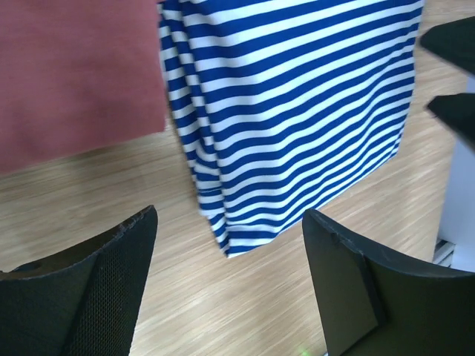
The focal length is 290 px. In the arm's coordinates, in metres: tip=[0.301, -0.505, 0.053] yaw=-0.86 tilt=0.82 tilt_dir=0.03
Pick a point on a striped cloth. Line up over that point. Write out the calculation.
Striped cloth: at (291, 92)
Where the gripper would land: (204, 199)
Gap right in the image: about 0.043 m
Gap up in the image: about 0.062 m
Image right, in the arm's axes = (cos(yaw), sin(yaw)) = (cos(-0.86), sin(-0.86)) = (0.652, -0.758)
Image up, in the arm's axes = (-sin(yaw), cos(yaw)) = (0.758, 0.652)
Move = gap right * image right + gap up * image up = 0.043 * (0.652, -0.758) + 0.062 * (0.758, 0.652) = (0.075, 0.008) m
New position = tip + move = (0.301, -0.505) + (0.075, 0.008) = (0.376, -0.497) m
Distance to move = sqrt(0.075^2 + 0.008^2) = 0.075 m
Lined up to begin with (within 0.02 m)? 0.075 >= 0.02, so no
